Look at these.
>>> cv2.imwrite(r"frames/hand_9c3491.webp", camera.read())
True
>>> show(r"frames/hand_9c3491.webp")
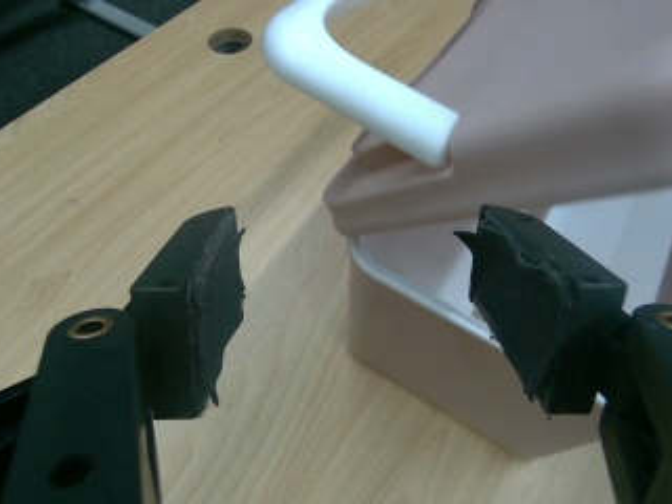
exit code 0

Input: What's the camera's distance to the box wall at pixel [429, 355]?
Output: Maybe 23.5 cm.
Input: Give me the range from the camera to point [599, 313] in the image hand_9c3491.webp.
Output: Close to 7.6 cm.
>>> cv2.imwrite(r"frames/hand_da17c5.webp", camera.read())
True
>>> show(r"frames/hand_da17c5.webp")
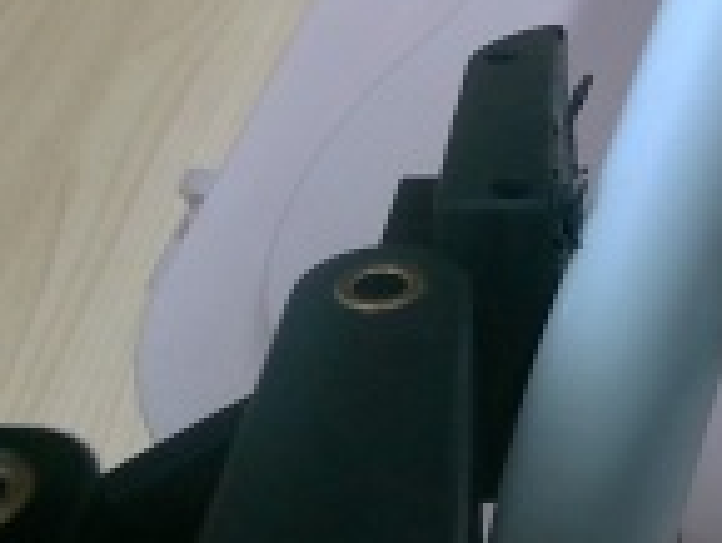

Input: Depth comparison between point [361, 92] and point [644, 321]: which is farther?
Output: I'd go with point [361, 92].
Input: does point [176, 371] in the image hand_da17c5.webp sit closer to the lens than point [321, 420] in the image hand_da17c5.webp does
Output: No.
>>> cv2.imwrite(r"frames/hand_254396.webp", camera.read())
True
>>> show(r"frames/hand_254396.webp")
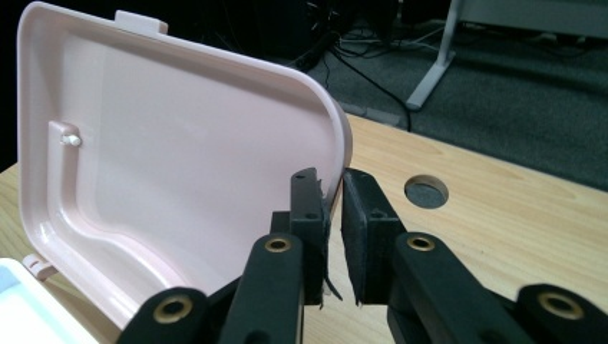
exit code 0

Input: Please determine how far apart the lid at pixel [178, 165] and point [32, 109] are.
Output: 12.5 cm
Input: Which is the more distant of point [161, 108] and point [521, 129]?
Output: Point [521, 129] is more distant.
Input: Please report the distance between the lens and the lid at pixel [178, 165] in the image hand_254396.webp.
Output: Roughly 19.1 cm from the viewpoint.
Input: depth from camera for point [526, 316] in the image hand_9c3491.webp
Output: Roughly 8.8 cm from the viewpoint.
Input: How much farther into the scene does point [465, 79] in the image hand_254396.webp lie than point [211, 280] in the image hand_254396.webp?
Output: It's 130.7 cm farther away.
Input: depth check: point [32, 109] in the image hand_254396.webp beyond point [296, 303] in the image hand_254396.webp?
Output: Yes.
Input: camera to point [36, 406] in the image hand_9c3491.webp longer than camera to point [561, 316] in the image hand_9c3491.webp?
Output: No.
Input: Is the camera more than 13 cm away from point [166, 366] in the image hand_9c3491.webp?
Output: No.
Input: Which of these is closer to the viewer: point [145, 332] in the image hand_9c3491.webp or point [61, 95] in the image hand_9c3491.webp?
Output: Point [145, 332] in the image hand_9c3491.webp, by the look of it.
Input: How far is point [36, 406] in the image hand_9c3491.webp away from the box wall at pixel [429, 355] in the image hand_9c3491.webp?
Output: About 20.1 cm apart.
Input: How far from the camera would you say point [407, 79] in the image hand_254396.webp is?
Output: Its depth is about 152.7 cm.
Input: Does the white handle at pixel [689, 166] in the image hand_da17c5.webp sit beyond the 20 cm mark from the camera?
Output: No.
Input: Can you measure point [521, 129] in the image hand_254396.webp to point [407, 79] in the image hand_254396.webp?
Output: Estimated: 53.9 cm.
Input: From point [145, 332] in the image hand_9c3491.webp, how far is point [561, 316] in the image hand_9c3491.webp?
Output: About 7.0 cm, straight-line.
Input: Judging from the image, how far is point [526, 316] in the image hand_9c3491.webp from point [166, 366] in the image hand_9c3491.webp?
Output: It comes to 6.7 cm.
